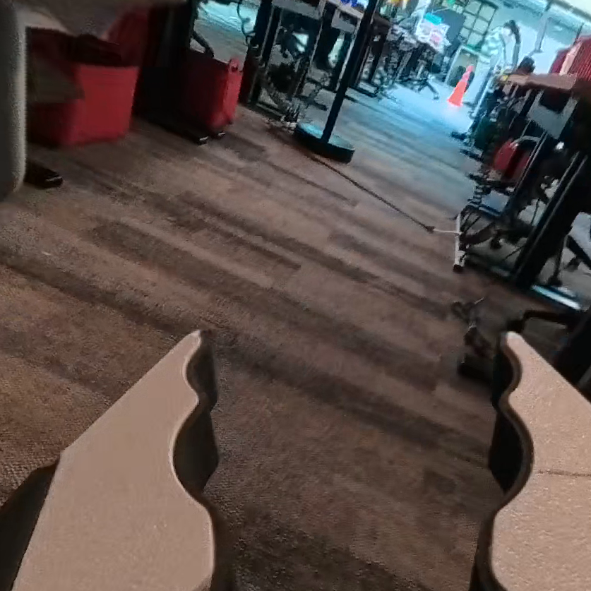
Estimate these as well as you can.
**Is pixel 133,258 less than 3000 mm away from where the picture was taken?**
Yes.

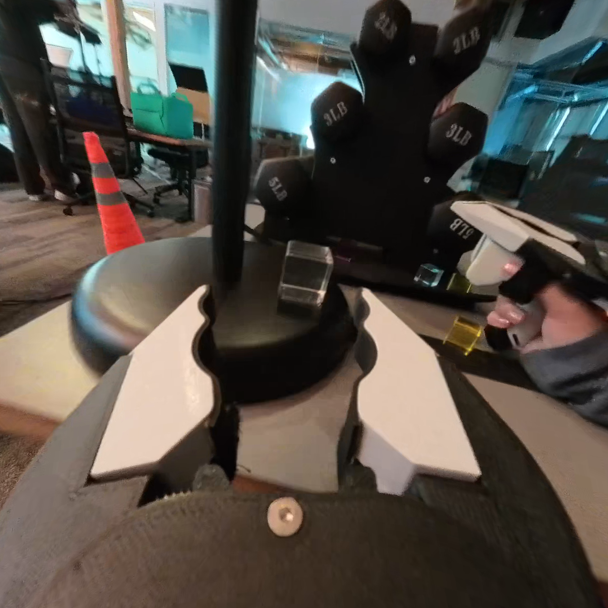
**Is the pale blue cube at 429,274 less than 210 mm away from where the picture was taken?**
No.

